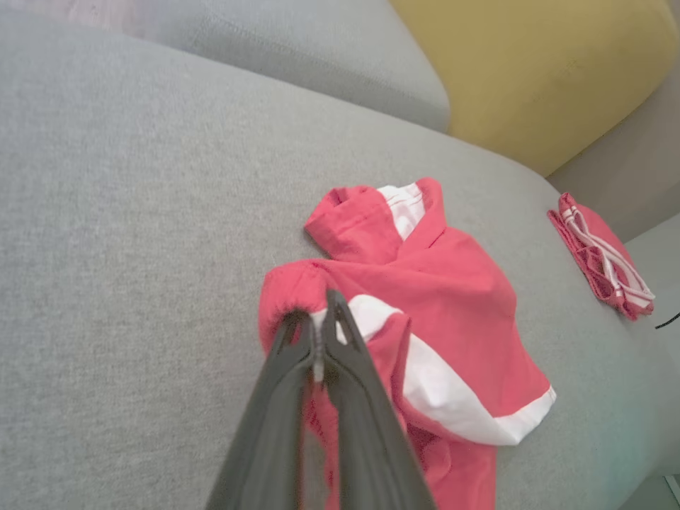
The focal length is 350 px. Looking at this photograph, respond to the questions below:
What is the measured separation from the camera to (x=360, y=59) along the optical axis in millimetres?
609

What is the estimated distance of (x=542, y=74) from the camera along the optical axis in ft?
2.236

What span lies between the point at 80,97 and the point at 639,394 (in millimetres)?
620

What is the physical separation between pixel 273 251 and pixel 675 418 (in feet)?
1.872

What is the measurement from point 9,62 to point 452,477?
379 millimetres

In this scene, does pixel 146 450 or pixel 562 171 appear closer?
pixel 146 450

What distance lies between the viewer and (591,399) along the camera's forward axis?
34.2 cm

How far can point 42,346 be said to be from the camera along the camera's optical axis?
13.5 centimetres

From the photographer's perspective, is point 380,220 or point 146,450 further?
point 380,220

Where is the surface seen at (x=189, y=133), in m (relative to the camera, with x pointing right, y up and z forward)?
(-0.109, 0.088, 0.246)

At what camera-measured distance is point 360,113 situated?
41.3cm

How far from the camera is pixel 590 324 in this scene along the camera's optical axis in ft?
1.358

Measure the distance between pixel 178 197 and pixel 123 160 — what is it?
0.134ft

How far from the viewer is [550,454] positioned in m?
0.272

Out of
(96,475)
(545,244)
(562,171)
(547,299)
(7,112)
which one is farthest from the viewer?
(562,171)

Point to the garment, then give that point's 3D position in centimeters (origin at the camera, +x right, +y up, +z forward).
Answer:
(450, 296), at (6.6, -2.5, 21.1)

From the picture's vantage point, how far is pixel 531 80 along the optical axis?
69.7cm

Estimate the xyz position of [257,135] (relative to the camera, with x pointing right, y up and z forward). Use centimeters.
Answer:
(-6.8, 9.8, 28.3)
